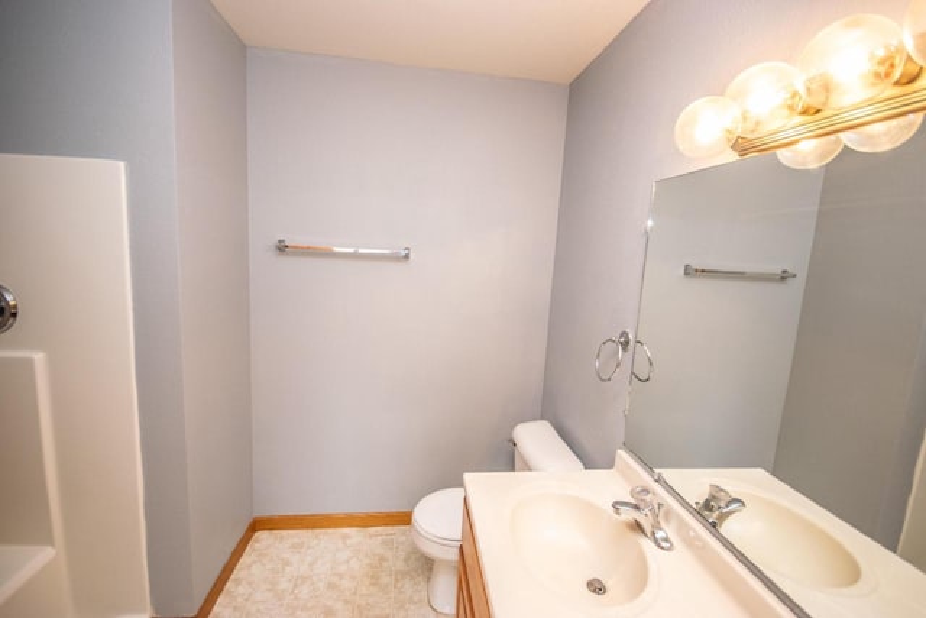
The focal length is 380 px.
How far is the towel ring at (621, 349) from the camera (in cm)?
138.4
